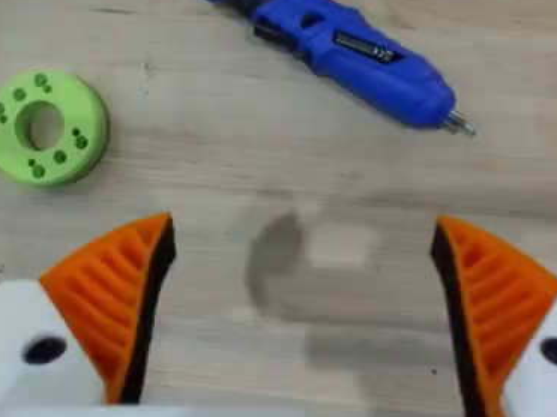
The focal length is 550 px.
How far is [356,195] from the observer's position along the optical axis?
41.2cm

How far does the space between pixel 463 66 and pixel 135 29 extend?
0.25 metres

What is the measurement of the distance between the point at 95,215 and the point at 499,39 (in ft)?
1.10

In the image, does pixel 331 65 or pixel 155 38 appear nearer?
pixel 331 65

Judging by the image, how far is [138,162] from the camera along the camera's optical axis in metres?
0.42

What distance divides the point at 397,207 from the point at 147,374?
0.23 metres

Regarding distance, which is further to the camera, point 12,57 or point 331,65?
point 12,57

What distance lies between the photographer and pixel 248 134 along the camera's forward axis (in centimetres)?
41.8

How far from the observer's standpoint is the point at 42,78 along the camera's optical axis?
0.41 metres

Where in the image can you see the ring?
(45, 126)

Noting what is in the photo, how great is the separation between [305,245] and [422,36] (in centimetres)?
18.2

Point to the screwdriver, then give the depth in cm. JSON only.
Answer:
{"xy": [325, 41], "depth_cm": 36.8}

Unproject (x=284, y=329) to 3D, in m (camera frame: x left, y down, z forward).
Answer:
(-0.005, 0.090, 0.412)

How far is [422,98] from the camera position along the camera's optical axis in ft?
1.19

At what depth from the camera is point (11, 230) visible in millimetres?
426

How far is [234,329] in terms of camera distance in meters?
0.41

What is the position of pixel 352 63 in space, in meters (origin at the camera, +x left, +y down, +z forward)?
(-0.050, -0.098, 0.369)

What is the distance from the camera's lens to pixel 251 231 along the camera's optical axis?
1.363ft
